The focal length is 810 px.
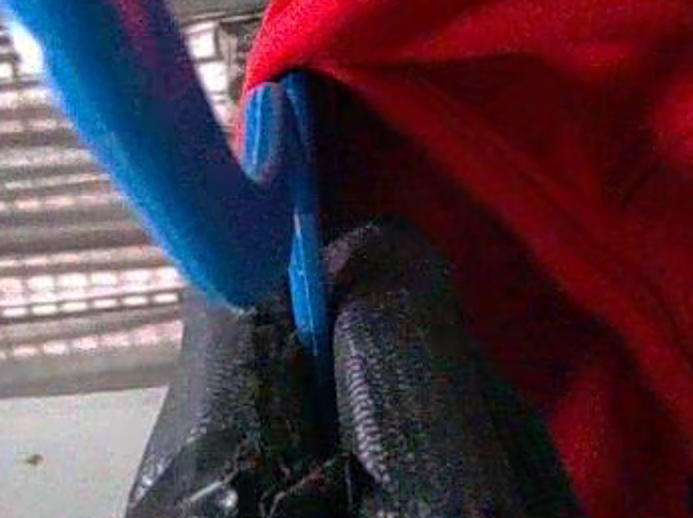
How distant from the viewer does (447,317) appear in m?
0.07

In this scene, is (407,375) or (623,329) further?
(623,329)

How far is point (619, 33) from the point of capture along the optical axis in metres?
0.11

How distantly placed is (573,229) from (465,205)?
0.01 m

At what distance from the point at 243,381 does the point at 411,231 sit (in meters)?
0.03

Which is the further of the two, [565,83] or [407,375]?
[565,83]

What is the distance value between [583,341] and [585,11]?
0.04m

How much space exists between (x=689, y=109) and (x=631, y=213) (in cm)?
1.6

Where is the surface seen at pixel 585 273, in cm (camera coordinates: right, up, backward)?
(3.0, -0.2, -10.7)

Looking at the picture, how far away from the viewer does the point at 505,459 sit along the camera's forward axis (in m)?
0.06

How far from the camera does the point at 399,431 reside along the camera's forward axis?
63mm

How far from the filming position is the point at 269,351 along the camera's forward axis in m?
0.07

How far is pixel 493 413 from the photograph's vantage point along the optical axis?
0.07 metres

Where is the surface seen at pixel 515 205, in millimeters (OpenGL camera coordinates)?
(22, 7, -107)

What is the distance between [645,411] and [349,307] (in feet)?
0.17

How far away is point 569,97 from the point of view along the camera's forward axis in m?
0.11

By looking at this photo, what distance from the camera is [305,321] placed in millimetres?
72

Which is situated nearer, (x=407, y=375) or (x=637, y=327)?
(x=407, y=375)

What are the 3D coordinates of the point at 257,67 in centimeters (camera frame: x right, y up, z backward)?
(-1.0, 2.2, -9.2)

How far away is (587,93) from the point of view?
11.2 centimetres
